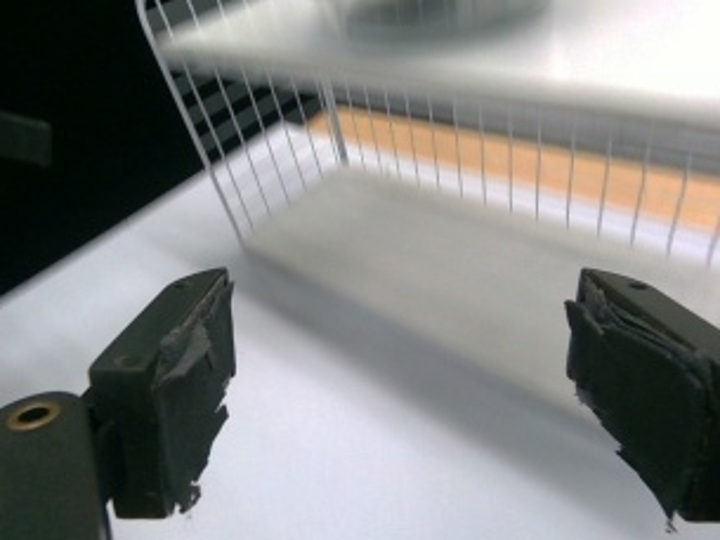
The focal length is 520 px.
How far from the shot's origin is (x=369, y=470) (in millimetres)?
310

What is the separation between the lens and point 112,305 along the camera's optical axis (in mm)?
483

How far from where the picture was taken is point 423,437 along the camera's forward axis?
0.318 metres

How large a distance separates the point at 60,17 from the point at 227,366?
33.18 inches

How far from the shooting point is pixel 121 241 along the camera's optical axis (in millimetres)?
563

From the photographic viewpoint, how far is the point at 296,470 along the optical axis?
1.048 ft

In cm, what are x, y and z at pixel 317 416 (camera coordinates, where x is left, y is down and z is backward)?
(2.9, 9.9, -34.6)

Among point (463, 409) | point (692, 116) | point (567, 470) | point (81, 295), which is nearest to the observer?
point (692, 116)

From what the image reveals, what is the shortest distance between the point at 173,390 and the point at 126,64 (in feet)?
2.804

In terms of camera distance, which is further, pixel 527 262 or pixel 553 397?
pixel 527 262

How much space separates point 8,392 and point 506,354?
1.317 feet

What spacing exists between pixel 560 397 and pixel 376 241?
0.679 feet

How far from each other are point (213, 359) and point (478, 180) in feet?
1.438

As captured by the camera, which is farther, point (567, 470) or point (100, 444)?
point (567, 470)

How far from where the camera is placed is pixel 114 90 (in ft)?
2.533

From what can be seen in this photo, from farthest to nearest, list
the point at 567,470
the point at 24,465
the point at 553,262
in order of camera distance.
the point at 553,262 → the point at 567,470 → the point at 24,465

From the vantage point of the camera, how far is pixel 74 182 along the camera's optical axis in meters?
0.714

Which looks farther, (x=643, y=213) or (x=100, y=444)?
(x=643, y=213)

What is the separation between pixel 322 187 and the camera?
53.9 centimetres

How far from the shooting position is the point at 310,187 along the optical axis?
54.5 cm

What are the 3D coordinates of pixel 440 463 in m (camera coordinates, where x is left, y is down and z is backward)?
(-0.048, 0.115, -0.304)

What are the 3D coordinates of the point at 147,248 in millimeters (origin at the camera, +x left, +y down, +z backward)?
(225, -22, -543)

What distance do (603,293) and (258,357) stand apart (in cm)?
33.5
